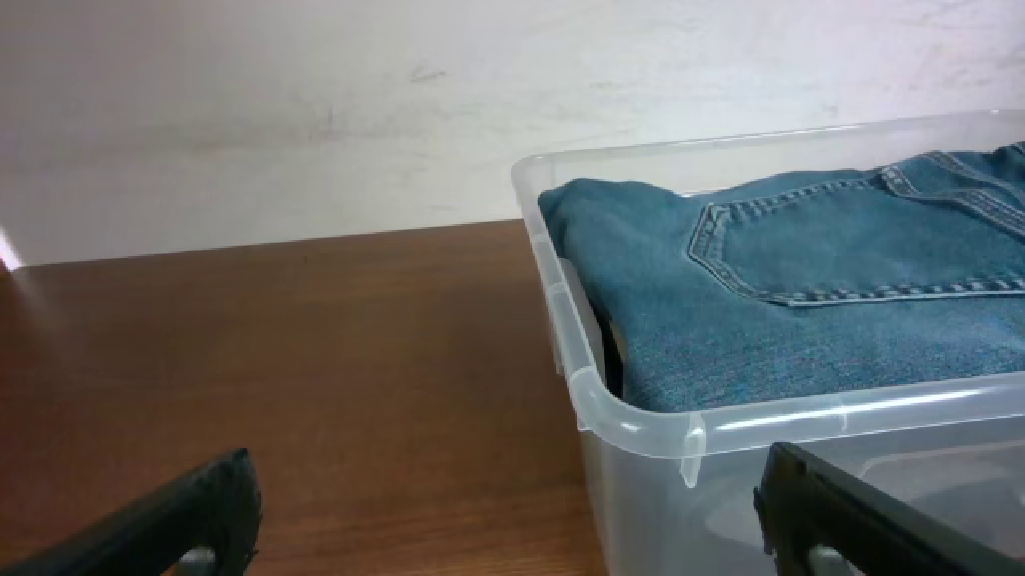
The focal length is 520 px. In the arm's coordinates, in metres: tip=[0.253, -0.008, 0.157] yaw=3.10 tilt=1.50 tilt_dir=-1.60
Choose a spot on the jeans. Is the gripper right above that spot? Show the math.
Jeans: at (801, 290)
Going straight down, the gripper lands: below the image
Gap right in the image ≈ 0.132 m
Gap up in the image ≈ 0.146 m
Image right, in the arm's axes = (cos(yaw), sin(yaw)) = (cos(3.10), sin(3.10)) = (-0.999, 0.042)
Image up, in the arm's axes = (-sin(yaw), cos(yaw)) = (-0.042, -0.999)
Move = gap right × image right + gap up × image up = 0.132 × (-0.999, 0.042) + 0.146 × (-0.042, -0.999) = (-0.138, -0.140) m
Target = tip + move = (0.253, -0.008) + (-0.138, -0.140) = (0.115, -0.148) m
Distance to move = √((-0.138)² + (-0.140)²) = 0.197 m
Lined up (within 0.02 m)? 0.197 ≥ 0.02, so no
